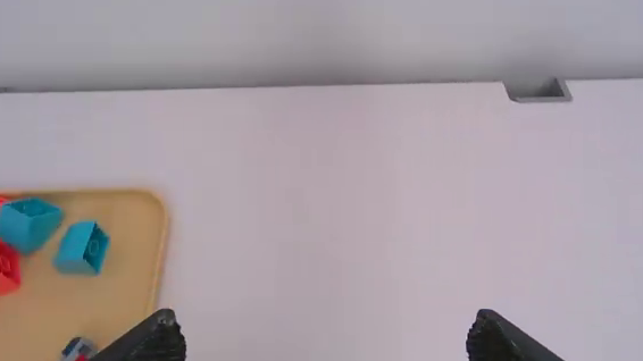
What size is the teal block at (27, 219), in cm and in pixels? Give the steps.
Real size ≈ 4.2 cm
Edges: (12, 246), (40, 199)
Size in pixels = √((40 − 12)² + (246 − 199)²) = 55 px
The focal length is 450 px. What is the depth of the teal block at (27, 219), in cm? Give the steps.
Depth = focal length × real size ÷ size in pixels = 450 × 4.2 ÷ 55 = 34.4 cm
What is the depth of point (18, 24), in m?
0.41
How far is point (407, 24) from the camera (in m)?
0.43
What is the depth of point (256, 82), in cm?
48.3
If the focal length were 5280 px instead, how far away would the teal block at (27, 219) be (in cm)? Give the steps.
Depth = focal length × real size ÷ size in pixels = 5280 × 4.2 ÷ 55 = 403.2 cm
